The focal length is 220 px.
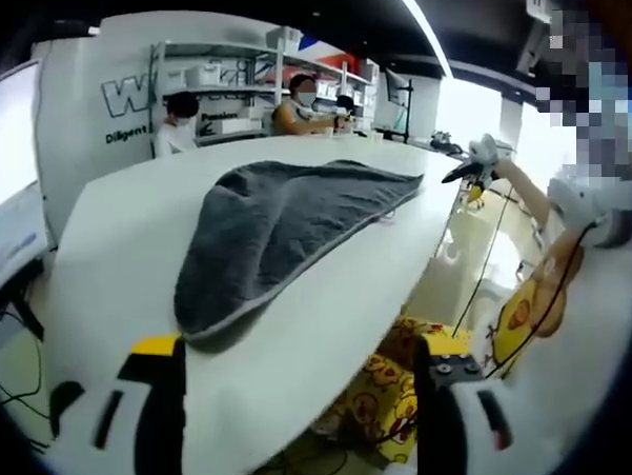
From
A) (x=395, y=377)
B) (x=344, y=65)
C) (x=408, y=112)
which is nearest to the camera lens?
(x=395, y=377)

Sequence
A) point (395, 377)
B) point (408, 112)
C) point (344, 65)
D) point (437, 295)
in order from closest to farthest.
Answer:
point (395, 377) < point (437, 295) < point (408, 112) < point (344, 65)

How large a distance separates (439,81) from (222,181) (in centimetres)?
683.0

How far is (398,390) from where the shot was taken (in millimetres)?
334

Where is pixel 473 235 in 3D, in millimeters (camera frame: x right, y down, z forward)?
(2012, -27, 2296)

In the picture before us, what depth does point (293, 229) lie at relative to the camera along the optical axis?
0.328 meters

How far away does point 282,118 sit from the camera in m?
1.660

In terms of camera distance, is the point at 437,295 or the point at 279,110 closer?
the point at 437,295

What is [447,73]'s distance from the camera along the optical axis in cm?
397.0

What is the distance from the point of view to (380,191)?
1.684ft

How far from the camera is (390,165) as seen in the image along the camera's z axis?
0.842 meters

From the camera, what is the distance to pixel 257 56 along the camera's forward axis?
2.539m

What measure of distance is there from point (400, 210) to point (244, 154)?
0.682m

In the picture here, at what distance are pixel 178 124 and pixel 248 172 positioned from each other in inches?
53.68

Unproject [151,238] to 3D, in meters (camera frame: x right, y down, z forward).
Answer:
(-0.265, 0.002, 0.287)

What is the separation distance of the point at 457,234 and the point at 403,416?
254.7 cm

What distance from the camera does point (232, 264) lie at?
8.49 inches

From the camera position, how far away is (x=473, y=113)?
4161 mm

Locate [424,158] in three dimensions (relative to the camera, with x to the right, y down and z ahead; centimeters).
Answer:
(70.3, -50.9, 124.6)

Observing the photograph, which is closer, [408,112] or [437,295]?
[437,295]

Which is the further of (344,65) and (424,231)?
(344,65)

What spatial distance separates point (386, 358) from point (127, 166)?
10.452ft

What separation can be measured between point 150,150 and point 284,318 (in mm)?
3098
